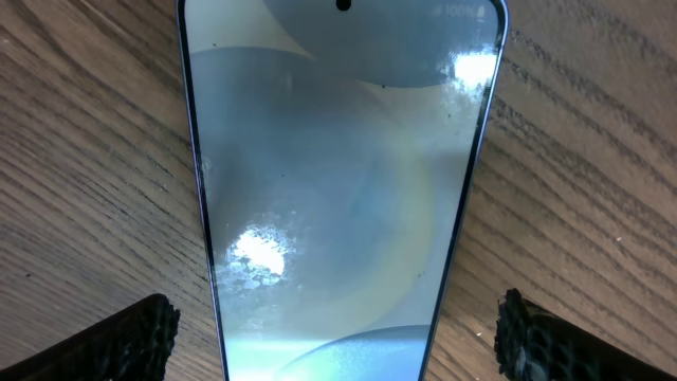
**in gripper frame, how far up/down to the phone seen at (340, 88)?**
up 2.2in

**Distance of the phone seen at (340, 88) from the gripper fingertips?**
approx 2.4in

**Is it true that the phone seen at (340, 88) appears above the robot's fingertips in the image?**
yes

